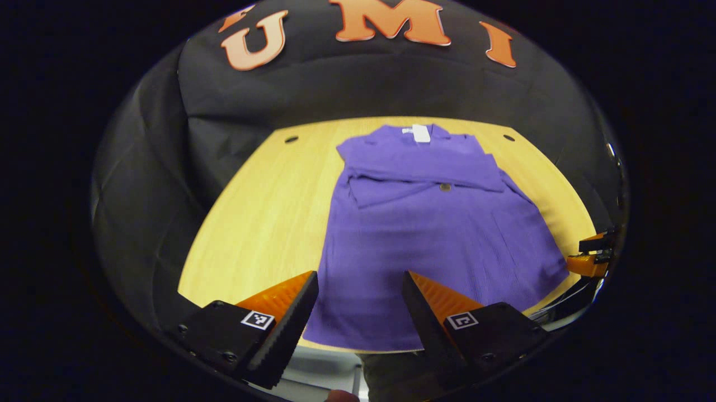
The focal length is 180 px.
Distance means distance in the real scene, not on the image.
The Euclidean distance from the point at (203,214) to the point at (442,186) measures 103.8cm.
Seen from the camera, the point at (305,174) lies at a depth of 44.0cm.
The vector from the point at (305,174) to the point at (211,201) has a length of 78.3cm.
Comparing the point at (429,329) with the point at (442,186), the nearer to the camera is the point at (429,329).
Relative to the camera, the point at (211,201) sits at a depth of 77.4cm.
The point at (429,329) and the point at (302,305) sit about 8.5cm from each other.
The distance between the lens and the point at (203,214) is 67.9cm.
